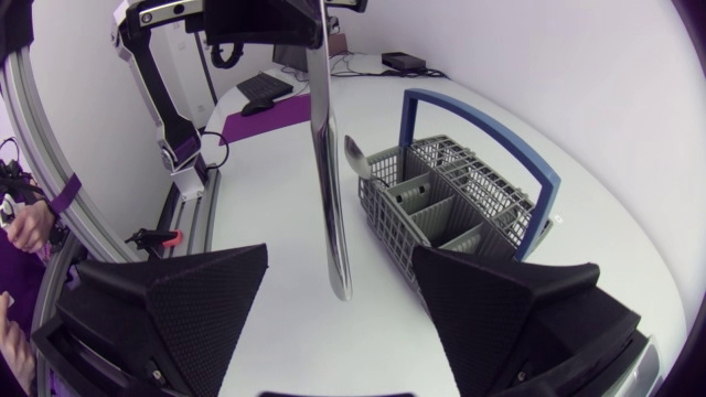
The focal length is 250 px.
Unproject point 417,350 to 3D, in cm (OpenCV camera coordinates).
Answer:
(8.8, 19.3, 23.9)

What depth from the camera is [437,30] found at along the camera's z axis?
88.9 centimetres

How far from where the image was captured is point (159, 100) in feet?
1.125

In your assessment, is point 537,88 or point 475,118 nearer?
point 475,118

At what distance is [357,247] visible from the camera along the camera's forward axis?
0.368 m

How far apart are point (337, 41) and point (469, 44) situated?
1.601 m

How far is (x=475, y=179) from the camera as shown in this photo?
0.294 m

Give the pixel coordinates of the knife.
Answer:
(328, 165)

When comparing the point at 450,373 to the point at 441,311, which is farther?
the point at 450,373

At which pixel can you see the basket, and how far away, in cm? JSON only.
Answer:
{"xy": [452, 210], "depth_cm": 27.8}

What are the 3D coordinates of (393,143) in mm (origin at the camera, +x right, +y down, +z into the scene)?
(119, -99, 577)

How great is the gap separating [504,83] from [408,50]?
0.672 metres

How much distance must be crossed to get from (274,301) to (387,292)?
15.5cm

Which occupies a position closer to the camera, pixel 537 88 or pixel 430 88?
pixel 537 88

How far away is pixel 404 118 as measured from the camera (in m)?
0.309

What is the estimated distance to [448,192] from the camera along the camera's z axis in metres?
0.282

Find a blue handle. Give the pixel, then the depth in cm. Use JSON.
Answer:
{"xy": [485, 127], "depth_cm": 18.8}

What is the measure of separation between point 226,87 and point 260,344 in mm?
2799

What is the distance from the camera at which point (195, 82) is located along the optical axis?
2263mm

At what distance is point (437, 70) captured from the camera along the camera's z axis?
3.300ft
